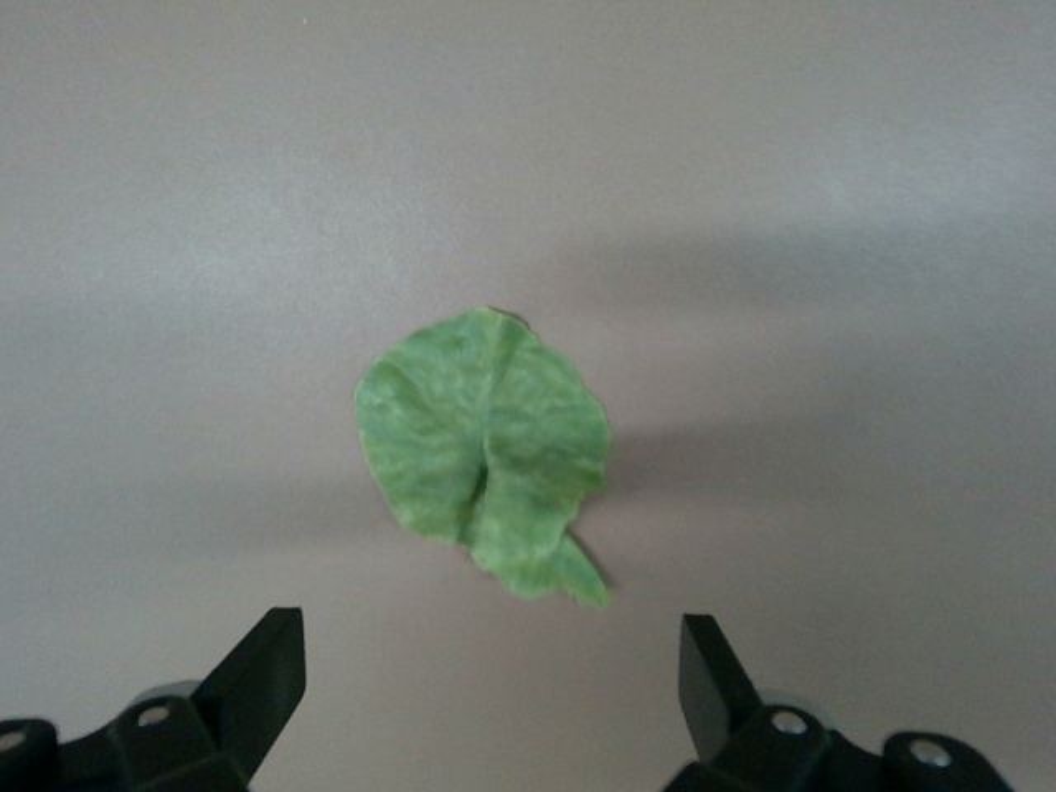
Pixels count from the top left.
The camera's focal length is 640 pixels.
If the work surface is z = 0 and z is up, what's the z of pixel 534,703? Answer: 0.0 cm
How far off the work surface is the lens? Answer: 28.2 cm
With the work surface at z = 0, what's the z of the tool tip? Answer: 13.5 cm
